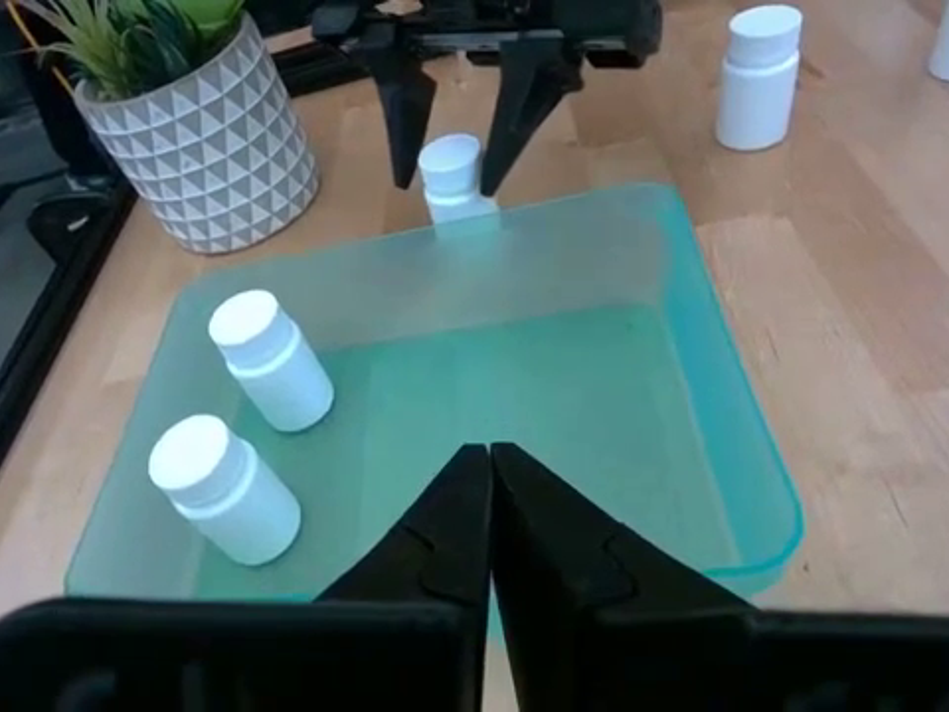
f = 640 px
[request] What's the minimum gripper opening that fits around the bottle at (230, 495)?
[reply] 3.7 cm
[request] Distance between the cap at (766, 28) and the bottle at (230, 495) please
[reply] 36.3 cm
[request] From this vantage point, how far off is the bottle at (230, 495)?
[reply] 26.0 cm
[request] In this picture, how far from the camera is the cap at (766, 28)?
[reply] 34.2 cm
